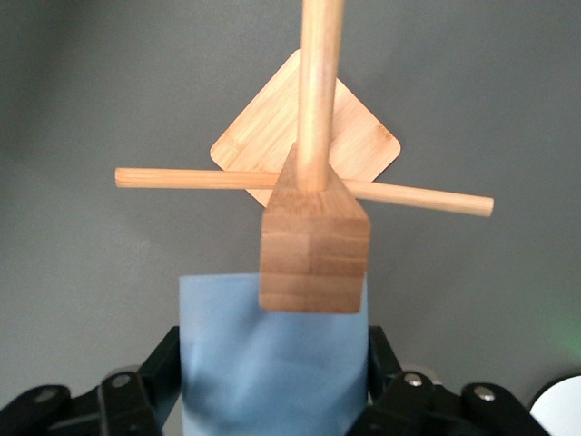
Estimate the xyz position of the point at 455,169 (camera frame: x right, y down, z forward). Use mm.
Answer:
(197, -61, 425)

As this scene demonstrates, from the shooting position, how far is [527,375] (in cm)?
49.4

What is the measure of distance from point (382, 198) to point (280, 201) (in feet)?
0.353

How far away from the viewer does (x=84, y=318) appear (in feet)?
1.556

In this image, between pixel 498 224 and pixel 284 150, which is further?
pixel 498 224

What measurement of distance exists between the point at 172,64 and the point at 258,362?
0.379 m

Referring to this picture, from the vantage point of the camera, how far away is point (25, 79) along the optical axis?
1.313 feet

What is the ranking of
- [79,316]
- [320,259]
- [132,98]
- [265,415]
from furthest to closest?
[79,316] > [132,98] > [265,415] > [320,259]

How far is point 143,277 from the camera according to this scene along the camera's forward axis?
1.507 ft

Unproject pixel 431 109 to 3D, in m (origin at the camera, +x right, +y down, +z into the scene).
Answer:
(0.162, -0.128, 0.408)

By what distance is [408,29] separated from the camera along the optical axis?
38.7 centimetres

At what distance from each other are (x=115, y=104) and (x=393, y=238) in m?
0.372

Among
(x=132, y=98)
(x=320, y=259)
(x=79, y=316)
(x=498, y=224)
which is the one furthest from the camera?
(x=79, y=316)

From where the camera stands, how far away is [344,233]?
8.0 cm

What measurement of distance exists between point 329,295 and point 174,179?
0.125 metres

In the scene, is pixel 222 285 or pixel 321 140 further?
pixel 222 285

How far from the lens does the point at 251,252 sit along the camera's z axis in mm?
450

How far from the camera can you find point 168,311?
471 millimetres

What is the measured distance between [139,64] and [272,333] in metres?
0.390

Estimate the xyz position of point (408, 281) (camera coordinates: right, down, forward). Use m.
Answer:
(0.151, 0.081, 0.460)

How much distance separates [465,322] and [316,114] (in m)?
0.477

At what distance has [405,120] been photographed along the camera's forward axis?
411 millimetres

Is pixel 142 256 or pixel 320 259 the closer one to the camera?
pixel 320 259
